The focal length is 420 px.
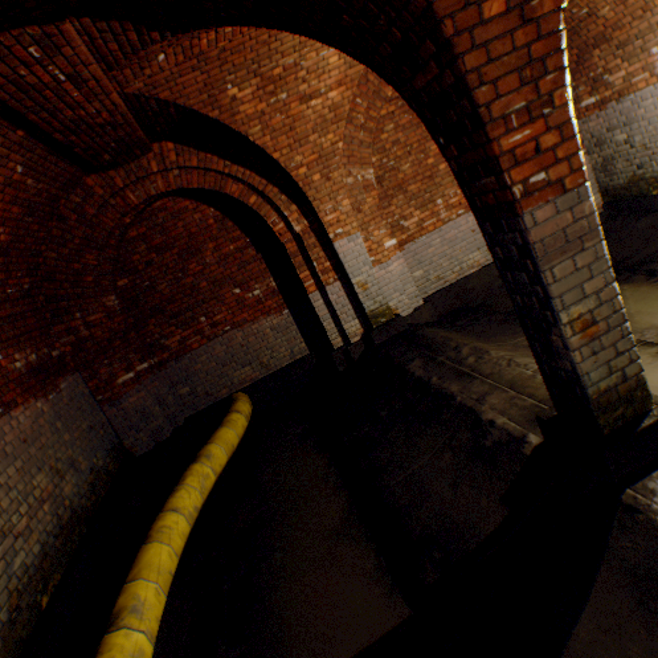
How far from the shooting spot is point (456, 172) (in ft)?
9.33

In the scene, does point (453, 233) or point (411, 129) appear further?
point (453, 233)

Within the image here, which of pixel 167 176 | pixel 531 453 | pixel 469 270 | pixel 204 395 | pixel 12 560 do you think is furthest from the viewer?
pixel 469 270

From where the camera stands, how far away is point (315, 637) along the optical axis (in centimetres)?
328

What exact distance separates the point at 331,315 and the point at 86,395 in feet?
13.7

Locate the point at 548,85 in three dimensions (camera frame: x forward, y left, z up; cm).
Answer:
(238, -120, 135)

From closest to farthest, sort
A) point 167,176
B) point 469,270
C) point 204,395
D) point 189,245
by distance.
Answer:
point 167,176 → point 189,245 → point 204,395 → point 469,270

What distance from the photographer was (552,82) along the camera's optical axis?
238 cm

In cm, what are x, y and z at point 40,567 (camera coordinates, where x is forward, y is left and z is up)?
(396, 278, -228)

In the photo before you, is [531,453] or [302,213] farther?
[302,213]

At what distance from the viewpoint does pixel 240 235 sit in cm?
740

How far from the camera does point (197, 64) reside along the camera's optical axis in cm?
442

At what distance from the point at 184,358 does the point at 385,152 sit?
5.13 m

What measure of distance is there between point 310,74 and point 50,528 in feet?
20.2

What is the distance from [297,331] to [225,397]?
5.89ft

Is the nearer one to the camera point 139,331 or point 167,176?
point 167,176

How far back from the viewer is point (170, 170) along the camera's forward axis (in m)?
6.37

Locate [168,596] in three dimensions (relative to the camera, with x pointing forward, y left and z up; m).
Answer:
(4.11, 1.57, -2.59)

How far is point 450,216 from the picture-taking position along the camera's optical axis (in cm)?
795

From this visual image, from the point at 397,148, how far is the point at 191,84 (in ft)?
13.2

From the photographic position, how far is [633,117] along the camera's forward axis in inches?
271

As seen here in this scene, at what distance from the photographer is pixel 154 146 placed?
20.2ft

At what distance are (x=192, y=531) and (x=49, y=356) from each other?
10.5 feet
